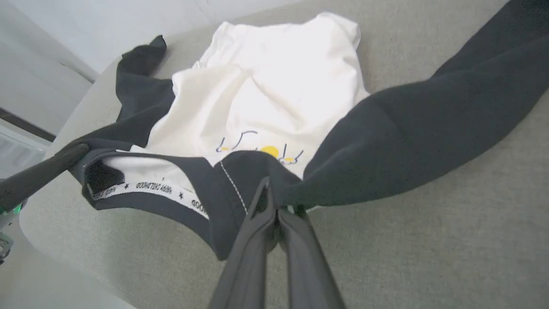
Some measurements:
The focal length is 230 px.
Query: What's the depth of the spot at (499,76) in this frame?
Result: Around 6.6 inches.
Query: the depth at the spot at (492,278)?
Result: Around 5.4 inches.
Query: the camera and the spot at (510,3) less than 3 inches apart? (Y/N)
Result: N.
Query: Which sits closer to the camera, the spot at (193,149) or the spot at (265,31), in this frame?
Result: The spot at (193,149).
